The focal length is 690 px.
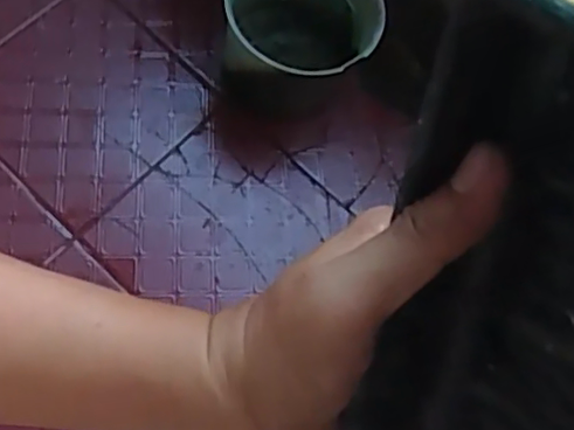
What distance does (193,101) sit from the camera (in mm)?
672

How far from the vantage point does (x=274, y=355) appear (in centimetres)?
22.3

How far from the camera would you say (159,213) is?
633 millimetres

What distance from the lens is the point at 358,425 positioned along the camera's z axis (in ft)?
0.877

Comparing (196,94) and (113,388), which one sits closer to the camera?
(113,388)

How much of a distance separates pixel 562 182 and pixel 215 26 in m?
0.551

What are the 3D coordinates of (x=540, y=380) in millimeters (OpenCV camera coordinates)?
(77, 50, 221)

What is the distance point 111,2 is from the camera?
2.293ft

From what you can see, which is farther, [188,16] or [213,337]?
[188,16]

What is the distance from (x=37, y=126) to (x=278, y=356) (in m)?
0.506

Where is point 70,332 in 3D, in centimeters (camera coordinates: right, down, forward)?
(-7.6, 4.1, 23.8)

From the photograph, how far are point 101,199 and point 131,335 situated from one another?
413 mm

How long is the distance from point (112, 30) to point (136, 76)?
0.191 ft

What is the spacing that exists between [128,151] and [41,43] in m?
0.147

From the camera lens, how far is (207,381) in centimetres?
23.5

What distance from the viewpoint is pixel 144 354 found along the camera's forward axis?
9.39 inches

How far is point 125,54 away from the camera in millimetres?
681

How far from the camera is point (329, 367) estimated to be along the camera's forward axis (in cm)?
21.0

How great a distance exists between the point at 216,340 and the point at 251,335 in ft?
0.049

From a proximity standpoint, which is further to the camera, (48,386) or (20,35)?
(20,35)

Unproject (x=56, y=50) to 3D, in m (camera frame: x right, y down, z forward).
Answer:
(-0.231, -0.165, 0.665)
